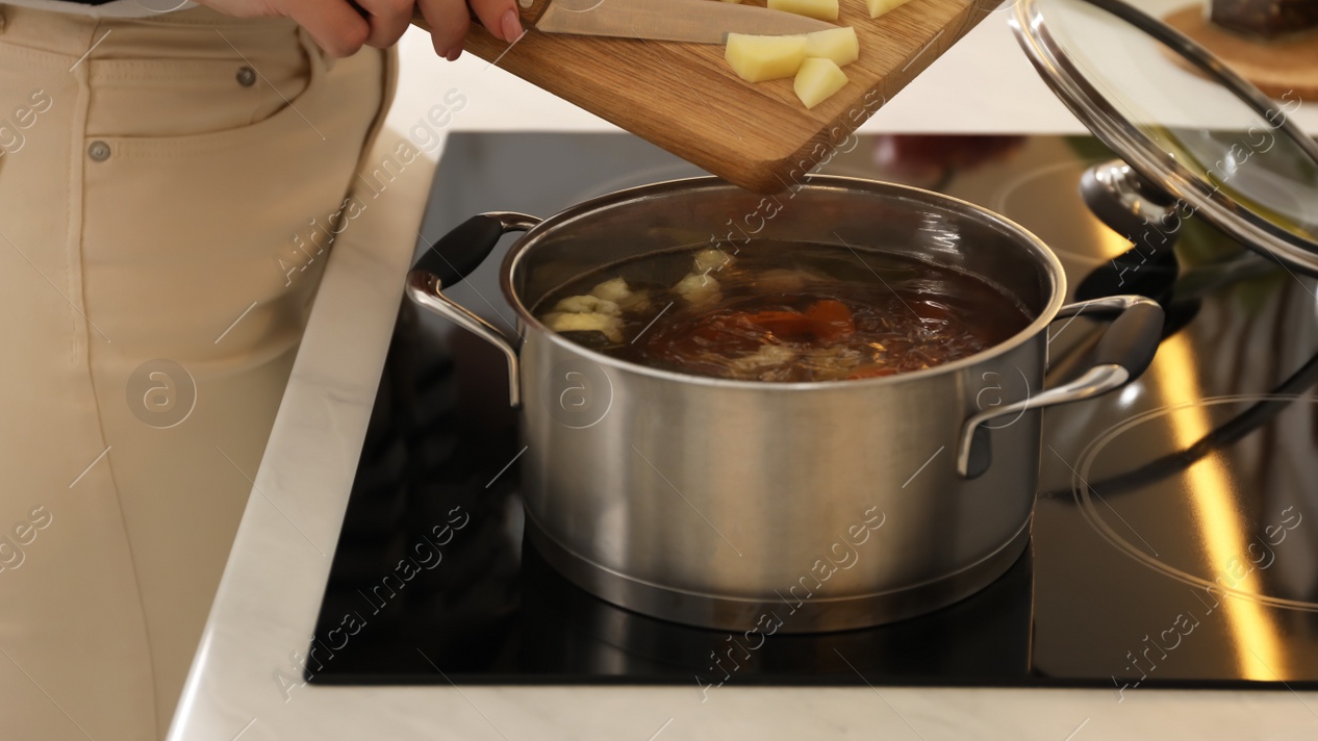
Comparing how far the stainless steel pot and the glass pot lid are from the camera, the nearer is the stainless steel pot.
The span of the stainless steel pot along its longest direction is 11.0 in.
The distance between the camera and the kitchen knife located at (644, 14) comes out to 40.9 in.
